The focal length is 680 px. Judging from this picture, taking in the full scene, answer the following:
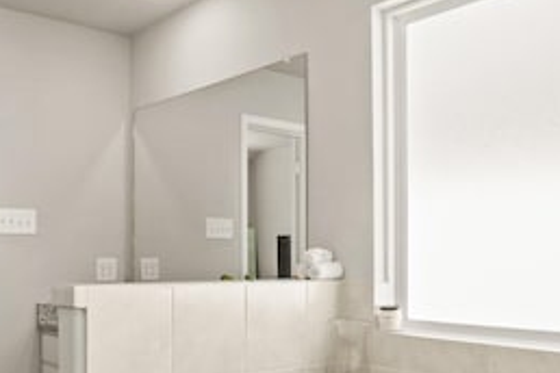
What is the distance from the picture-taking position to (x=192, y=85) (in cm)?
339

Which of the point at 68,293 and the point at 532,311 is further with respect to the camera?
the point at 532,311

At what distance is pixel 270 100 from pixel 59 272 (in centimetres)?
143

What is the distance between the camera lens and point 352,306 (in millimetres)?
2477

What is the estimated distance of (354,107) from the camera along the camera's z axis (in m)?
2.57

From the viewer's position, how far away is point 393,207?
8.22 feet

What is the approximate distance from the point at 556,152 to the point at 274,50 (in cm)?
120

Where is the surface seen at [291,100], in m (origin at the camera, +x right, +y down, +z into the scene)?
(0.03, -0.33, 2.79)

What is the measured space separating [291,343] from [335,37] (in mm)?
1151

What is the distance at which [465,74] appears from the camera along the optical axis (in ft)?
7.93

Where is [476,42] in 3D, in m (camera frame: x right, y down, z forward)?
(0.60, -0.45, 2.40)

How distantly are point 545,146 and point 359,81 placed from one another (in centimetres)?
67

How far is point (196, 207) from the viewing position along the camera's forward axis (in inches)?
130

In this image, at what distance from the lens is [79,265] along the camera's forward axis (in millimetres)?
3447

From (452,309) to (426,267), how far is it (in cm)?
17

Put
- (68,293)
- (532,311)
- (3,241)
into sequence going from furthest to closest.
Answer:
(3,241) → (532,311) → (68,293)

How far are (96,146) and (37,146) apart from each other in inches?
14.0

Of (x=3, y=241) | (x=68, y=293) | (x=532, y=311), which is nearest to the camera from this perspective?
(x=68, y=293)

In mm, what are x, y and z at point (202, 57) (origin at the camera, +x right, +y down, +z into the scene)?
(-389, -612, 3324)

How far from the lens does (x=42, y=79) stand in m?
3.43

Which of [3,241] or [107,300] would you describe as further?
[3,241]

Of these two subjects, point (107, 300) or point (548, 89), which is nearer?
point (107, 300)

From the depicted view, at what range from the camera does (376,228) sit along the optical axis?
2.46 meters
